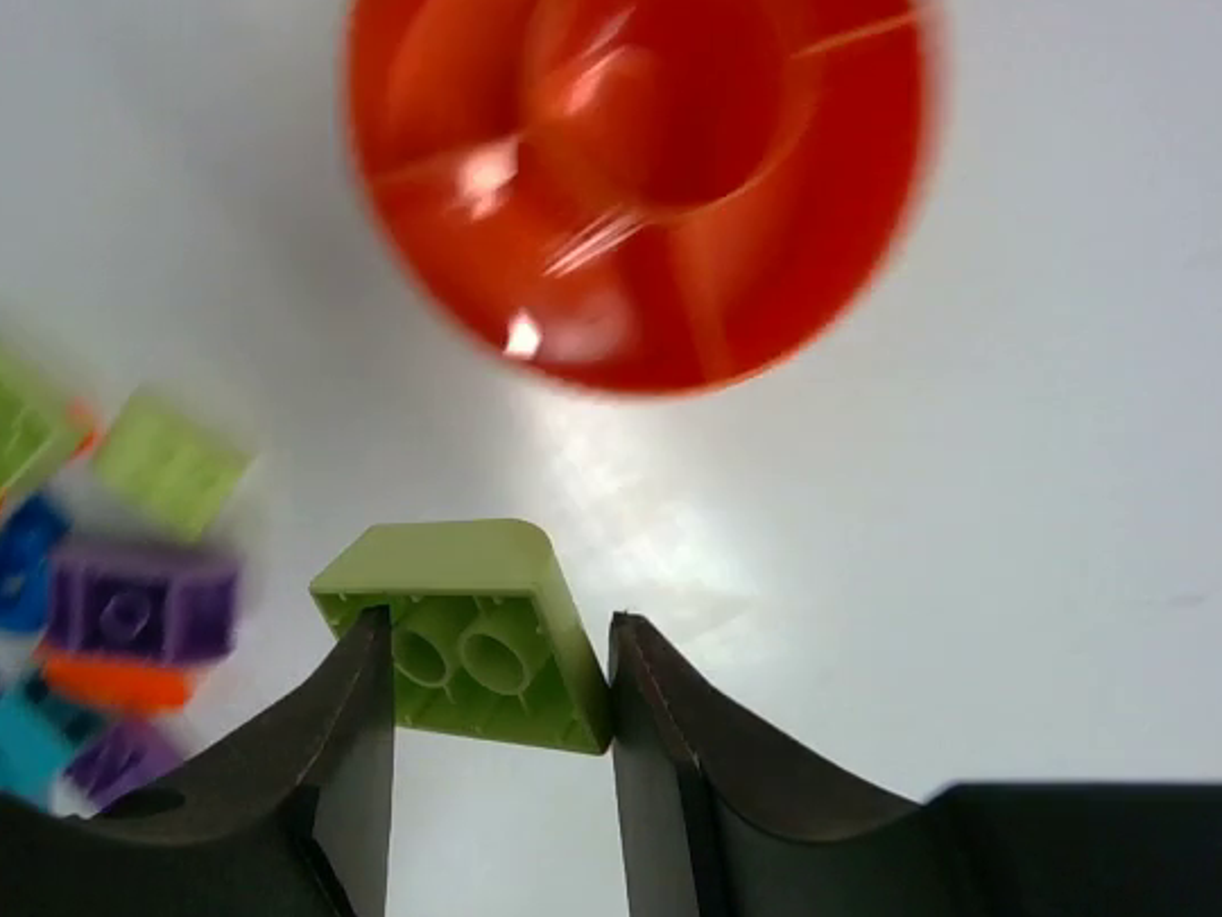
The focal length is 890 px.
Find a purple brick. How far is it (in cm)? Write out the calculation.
Pixel: (134, 752)
Endpoints: (79, 790), (163, 733)
Size in the image = √((163 − 79)² + (790 − 733)²) = 102 px
Actual size ≈ 3.5 cm
Distance from the camera = focal length × actual size / size in the image = 890 × 3.5 / 102 = 30.5 cm
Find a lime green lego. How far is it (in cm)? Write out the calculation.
Pixel: (496, 662)
Endpoints: (453, 524), (464, 734)
Size in the image = √((464 − 453)² + (734 − 524)²) = 210 px
Actual size ≈ 3.4 cm
Distance from the camera = focal length × actual size / size in the image = 890 × 3.4 / 210 = 14.4 cm
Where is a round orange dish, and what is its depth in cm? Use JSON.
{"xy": [652, 125], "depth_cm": 26.7}
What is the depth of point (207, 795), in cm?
7.4
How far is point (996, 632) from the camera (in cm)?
34.1
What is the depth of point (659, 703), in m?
0.100
